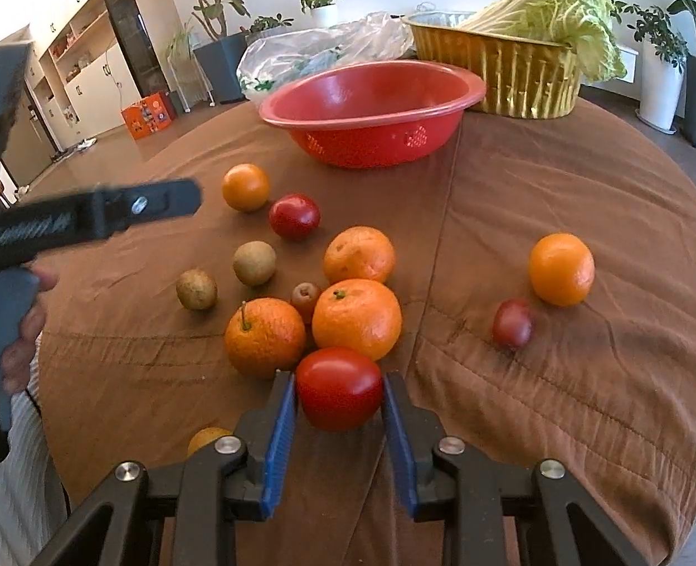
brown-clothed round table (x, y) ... x=588, y=221
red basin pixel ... x=370, y=143
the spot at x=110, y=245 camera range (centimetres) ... 27.7
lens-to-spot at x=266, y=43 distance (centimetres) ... 37.8
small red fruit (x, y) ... x=512, y=324
